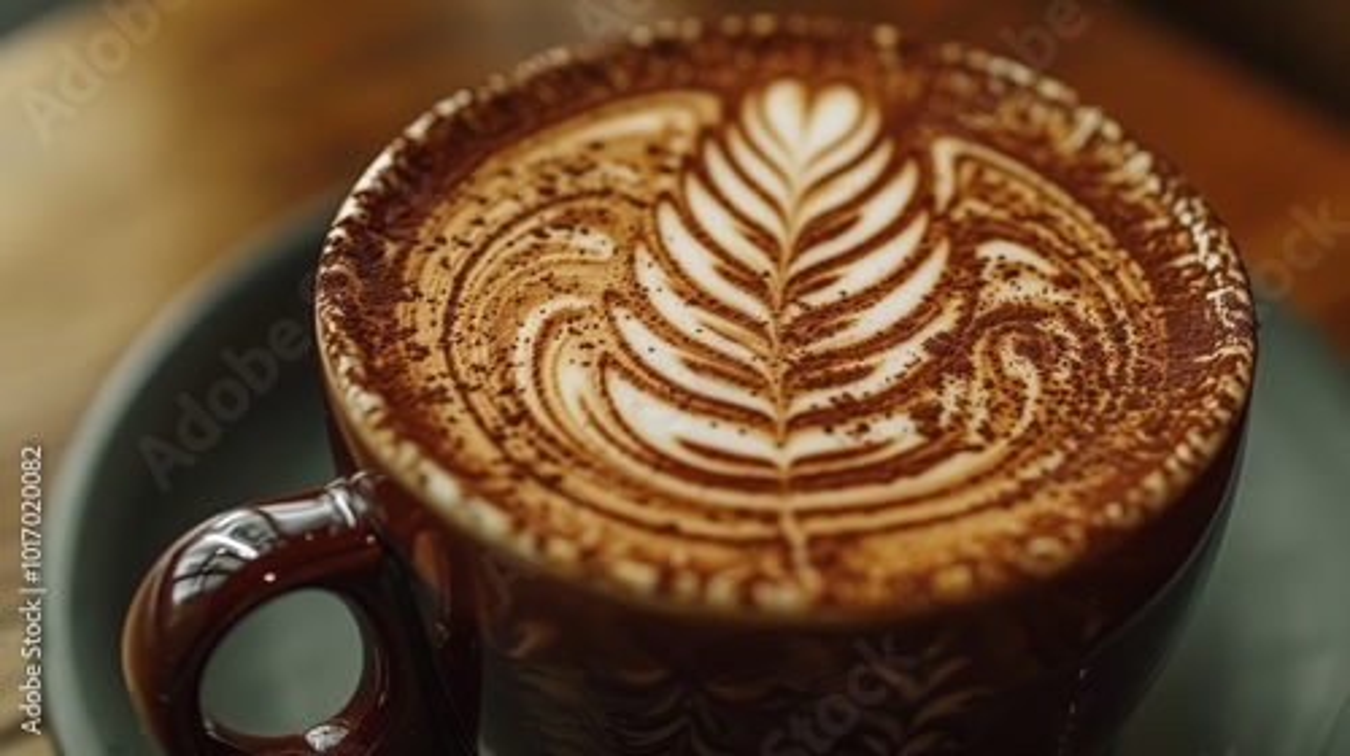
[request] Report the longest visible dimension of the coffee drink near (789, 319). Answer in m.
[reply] around 0.096 meters
